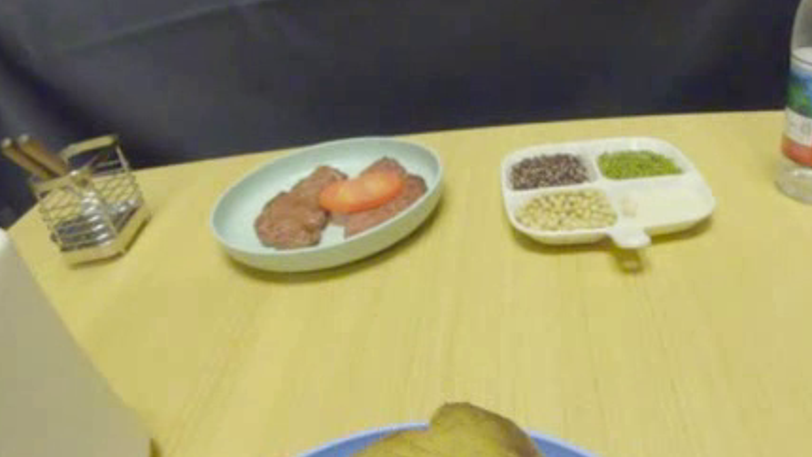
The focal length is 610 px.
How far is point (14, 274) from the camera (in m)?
0.193
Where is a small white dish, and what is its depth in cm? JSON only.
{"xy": [348, 153], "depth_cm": 57.6}
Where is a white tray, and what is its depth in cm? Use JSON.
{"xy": [659, 201], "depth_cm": 45.1}
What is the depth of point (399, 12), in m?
0.680
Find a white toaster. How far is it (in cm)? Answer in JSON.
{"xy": [4, 437], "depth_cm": 16.7}
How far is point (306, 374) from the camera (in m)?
0.337
